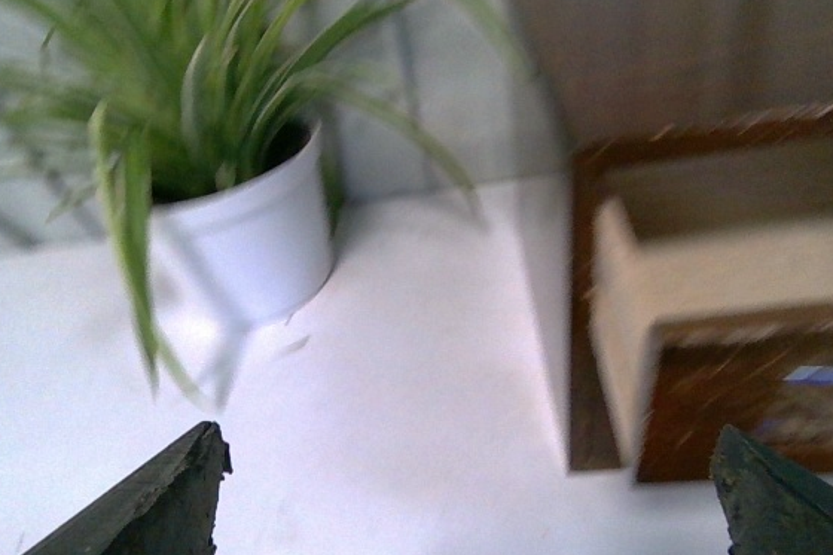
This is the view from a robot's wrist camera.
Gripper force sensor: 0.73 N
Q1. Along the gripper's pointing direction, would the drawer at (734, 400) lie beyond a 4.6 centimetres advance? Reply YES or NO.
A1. YES

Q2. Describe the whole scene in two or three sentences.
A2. A leafy green plant in a white pot stands on a white surface to the left. To the right is a dark brown wooden unit with its drawer pulled open, and two dark gripper fingers show at the bottom corners. The picture is somewhat blurred.

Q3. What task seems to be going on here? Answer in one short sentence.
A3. The gripper seems to be opening or closing a drawer, or using what's in it.

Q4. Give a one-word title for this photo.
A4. Tabletop

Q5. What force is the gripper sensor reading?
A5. 0.73 N

